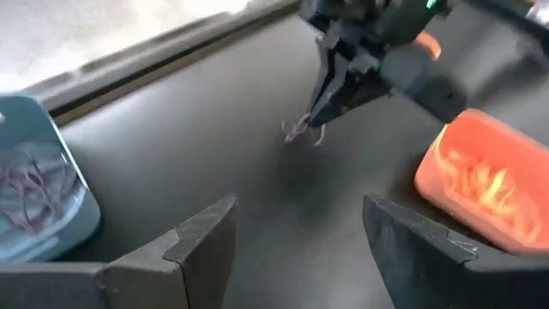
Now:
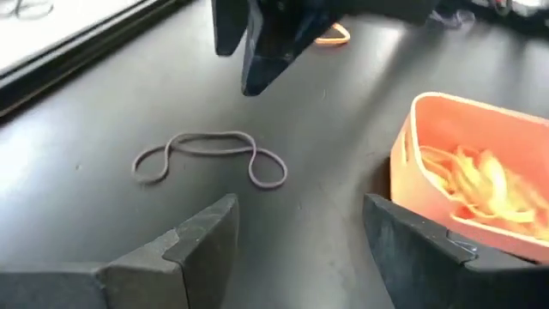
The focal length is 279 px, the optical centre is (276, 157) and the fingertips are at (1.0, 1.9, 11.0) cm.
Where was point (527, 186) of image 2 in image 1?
[528, 202]
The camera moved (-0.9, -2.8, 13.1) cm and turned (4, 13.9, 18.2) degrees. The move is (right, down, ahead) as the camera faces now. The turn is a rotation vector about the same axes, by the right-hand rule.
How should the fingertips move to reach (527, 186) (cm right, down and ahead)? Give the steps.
In image 1: (528, 202)
Lens distortion: small
With the camera's turn undone = (528, 202) rotated by (-4, -13.9, -18.2) degrees = (431, 154)
Disparity in x = 431 - 527 = -96 px
Pixels from centre = 431 - 276 = 155 px
Depth = (focal length · move right - pixels from centre · move ahead) / disparity = (279 · (-0.9) - 155 · 13.1) / (-96) = (-251.1 - 2030.5) / (-96) = -2281.6 / (-96) = 23.8 cm
Right of the camera ≈ 21.7 cm
Down from the camera ≈ 2.5 cm
From the fingertips = (right, down, depth) - fingertips = (21.7, 2.5, 23.8) - (1.0, 1.9, 11.0) = (20.7, 0.6, 12.8) cm
Between the fingers? no
